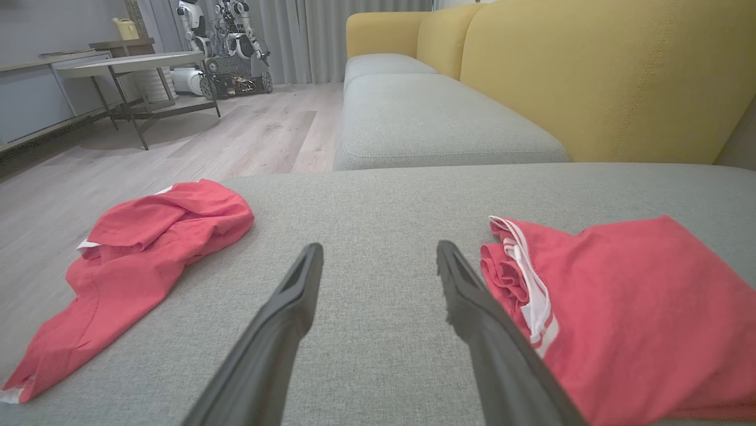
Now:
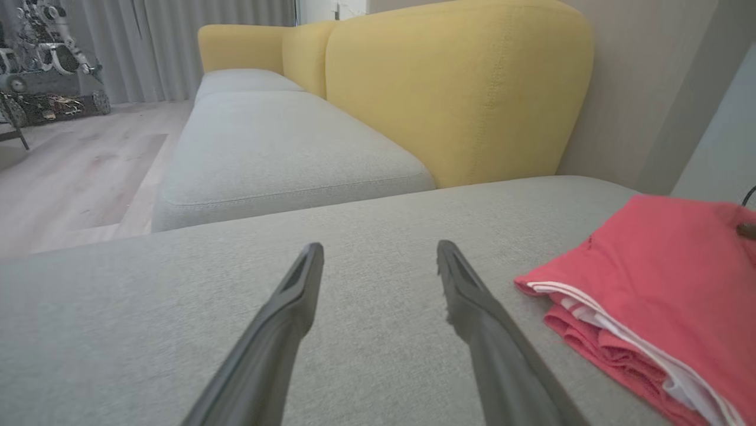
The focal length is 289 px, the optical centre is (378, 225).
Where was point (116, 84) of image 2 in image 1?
[277, 68]
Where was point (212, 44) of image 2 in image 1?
[358, 31]
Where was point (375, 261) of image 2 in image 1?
[523, 198]
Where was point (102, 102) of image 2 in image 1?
[267, 82]
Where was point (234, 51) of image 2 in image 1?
[375, 37]
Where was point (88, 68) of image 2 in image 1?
[260, 54]
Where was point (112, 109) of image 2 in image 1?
[273, 88]
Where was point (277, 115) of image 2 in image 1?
[422, 94]
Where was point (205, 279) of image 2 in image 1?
[405, 193]
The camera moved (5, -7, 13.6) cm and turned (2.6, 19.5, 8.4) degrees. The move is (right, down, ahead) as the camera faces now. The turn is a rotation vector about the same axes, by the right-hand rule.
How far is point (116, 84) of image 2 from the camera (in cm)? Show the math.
Same point in image 1: (277, 68)
Lens distortion: too large to triangulate
Depth by eye: about 270.4 cm
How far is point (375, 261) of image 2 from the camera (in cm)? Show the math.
Same point in image 1: (523, 198)
Lens distortion: small
Without the rotation = (523, 198) rotated by (-2.6, -19.5, -8.4) degrees = (410, 201)
Shift in y = 201 - 261 = -60 px
Pixels from centre = 201 - 225 = -24 px
Depth = (focal length * move down - pixels from centre * move ahead) / shift = (289 * (-7) - (-24) * 13.6) / (-60) = (-2023 - (-326.4)) / (-60) = -1696.6 / (-60) = 28.3 cm
